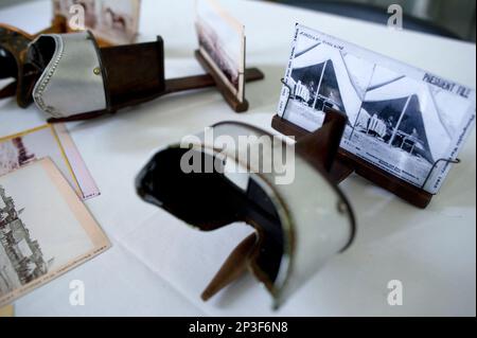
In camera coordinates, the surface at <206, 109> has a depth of 60 centimetres.
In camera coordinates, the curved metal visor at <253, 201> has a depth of 44 centimetres.
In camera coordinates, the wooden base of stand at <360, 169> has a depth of 51 centimetres.
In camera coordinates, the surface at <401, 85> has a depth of 46 centimetres.
